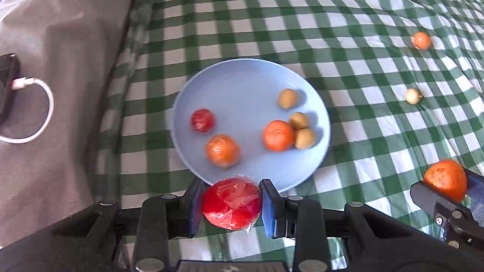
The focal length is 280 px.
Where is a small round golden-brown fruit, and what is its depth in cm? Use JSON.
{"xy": [287, 99], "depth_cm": 35.6}
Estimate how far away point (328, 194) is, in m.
0.312
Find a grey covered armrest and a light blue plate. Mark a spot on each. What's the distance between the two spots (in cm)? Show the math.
Grey covered armrest: pixel (62, 18), depth: about 26.8 cm
Light blue plate: pixel (240, 90), depth: about 37.7 cm
Difference across the image: about 22.7 cm
Depth difference = 37.7 - 26.8 = 10.9 cm
Distance = sqrt(difference across the image^2 + depth difference^2) = sqrt(22.7^2 + 10.9^2) = 25.2 cm
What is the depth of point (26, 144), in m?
0.192
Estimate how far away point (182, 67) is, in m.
0.407
